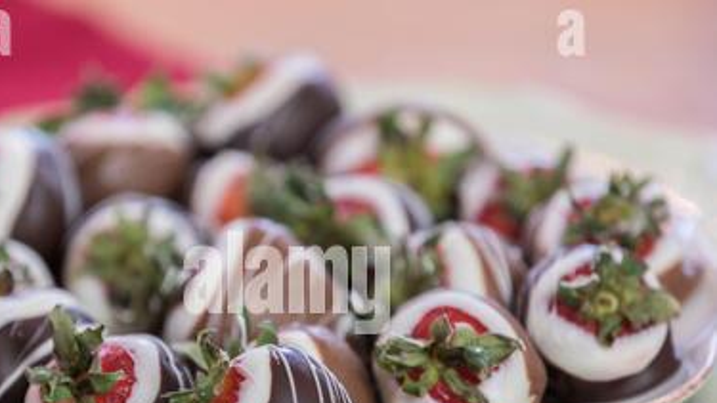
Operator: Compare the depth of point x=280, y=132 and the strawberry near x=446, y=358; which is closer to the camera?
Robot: strawberry near x=446, y=358
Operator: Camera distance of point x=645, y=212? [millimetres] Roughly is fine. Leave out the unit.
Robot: 594
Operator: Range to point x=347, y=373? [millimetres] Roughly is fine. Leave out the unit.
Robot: 539
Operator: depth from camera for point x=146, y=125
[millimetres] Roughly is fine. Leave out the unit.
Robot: 694
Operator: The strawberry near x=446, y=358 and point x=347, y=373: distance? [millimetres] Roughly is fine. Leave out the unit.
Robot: 28
